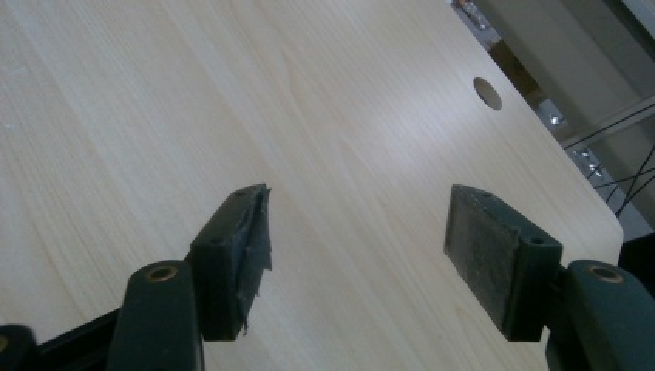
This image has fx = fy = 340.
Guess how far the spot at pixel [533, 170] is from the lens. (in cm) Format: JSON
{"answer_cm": 39.6}
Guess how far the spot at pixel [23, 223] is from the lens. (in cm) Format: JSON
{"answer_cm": 14.3}
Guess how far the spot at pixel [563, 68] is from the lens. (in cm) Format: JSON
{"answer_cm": 99.4}
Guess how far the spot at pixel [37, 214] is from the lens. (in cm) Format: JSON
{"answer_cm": 14.6}
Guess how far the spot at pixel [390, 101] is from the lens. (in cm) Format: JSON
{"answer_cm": 31.0}
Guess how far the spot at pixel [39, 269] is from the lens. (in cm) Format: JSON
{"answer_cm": 13.9}
